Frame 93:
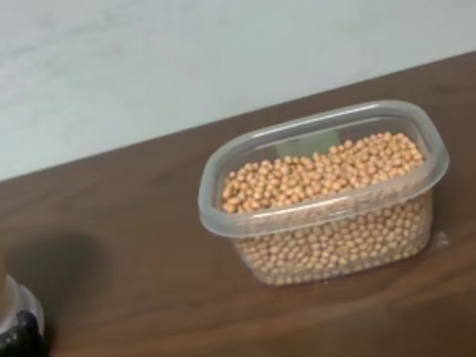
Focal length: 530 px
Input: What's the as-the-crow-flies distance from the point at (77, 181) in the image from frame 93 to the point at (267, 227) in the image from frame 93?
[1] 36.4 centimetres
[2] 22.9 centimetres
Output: 1
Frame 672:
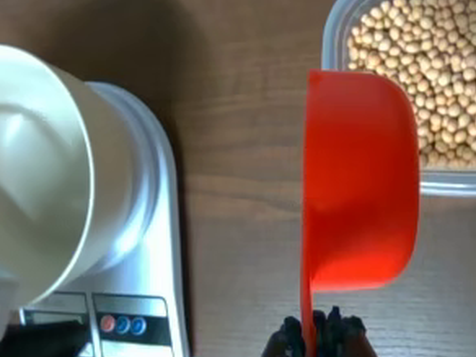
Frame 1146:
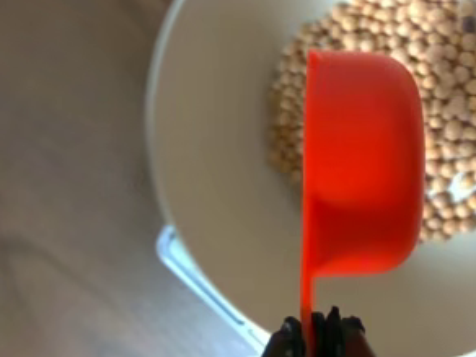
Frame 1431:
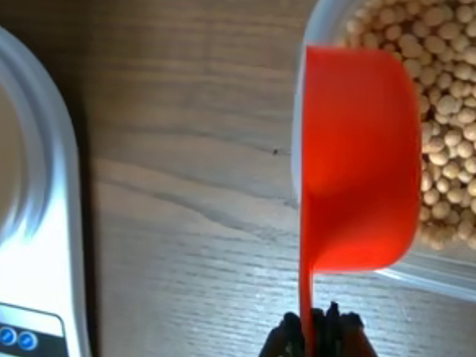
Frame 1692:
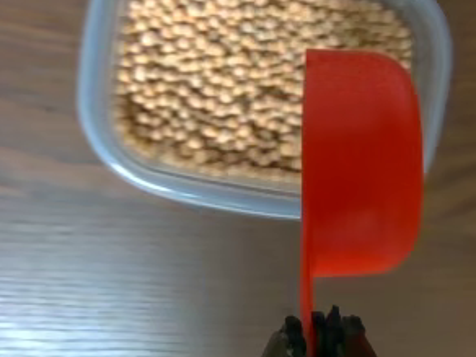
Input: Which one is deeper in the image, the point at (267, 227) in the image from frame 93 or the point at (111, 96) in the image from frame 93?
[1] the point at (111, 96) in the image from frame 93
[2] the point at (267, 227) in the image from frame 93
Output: 1
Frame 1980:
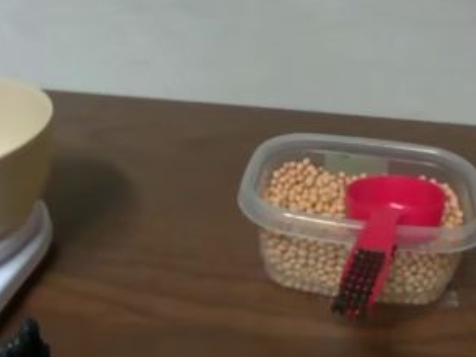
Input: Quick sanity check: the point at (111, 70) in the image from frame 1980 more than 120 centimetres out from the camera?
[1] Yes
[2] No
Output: 2
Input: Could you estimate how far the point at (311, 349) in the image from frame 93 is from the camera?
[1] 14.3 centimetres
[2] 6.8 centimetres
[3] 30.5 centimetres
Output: 3
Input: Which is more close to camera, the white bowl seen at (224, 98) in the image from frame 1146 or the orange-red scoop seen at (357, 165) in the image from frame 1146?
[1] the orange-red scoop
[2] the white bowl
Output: 1
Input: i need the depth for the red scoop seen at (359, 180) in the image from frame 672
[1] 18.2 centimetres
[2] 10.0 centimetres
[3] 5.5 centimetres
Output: 2
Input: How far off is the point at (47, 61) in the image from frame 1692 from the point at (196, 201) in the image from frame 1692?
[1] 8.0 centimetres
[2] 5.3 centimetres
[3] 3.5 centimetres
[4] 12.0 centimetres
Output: 4
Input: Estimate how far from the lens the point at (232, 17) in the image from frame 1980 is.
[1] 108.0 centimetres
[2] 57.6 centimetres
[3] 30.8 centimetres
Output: 2
